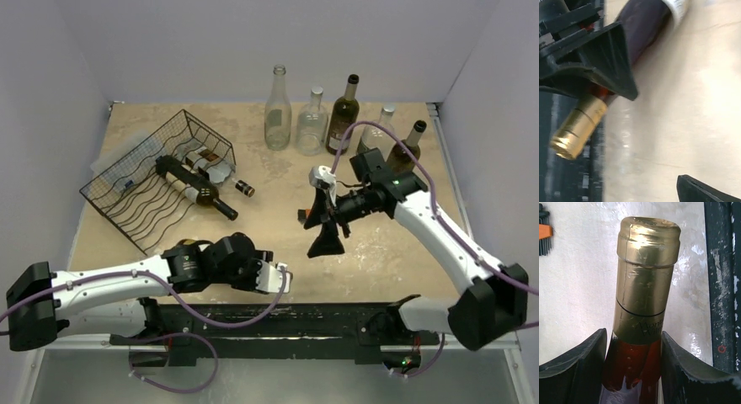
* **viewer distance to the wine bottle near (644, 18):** 339 millimetres
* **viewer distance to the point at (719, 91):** 357 millimetres
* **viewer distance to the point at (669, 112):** 365 millimetres
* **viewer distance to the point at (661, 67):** 399 millimetres
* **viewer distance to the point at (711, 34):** 396 millimetres
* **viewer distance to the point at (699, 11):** 418 millimetres
